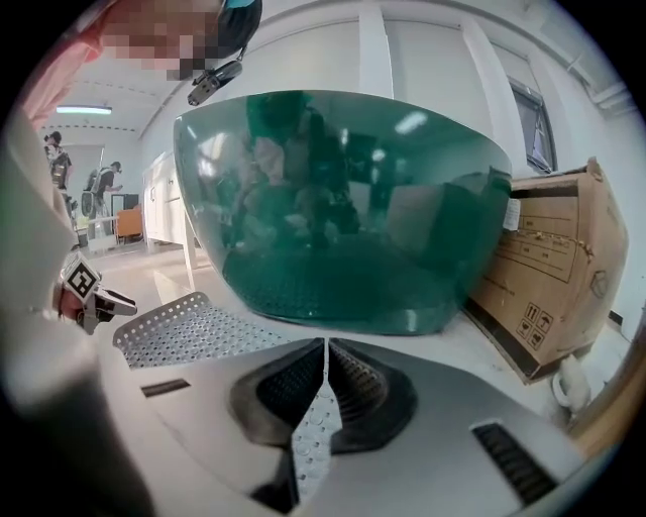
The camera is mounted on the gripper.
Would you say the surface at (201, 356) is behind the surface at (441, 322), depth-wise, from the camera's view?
No.
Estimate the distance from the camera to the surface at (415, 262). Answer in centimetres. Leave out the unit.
29.5
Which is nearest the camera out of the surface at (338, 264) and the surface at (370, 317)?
surface at (338, 264)
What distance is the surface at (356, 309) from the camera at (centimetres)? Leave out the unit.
36.6
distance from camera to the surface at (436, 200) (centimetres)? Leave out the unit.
23.7
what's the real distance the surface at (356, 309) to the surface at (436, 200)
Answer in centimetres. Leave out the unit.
29.4
